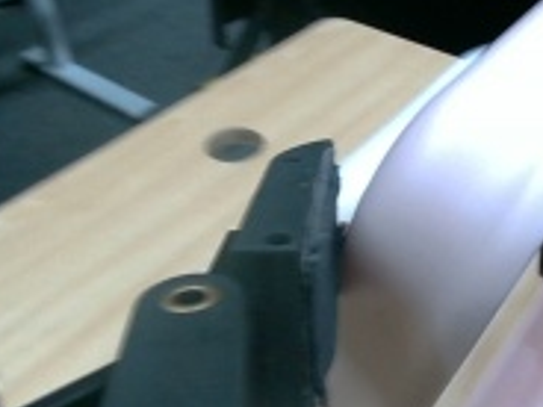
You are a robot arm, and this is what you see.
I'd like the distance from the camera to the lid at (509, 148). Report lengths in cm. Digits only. 8.1
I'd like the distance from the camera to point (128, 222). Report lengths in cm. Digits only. 50.3
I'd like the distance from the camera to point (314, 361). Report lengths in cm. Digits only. 8.2
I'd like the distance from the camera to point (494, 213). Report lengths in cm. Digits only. 8.0
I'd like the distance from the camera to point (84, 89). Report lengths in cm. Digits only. 181.8
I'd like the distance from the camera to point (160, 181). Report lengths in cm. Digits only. 53.5
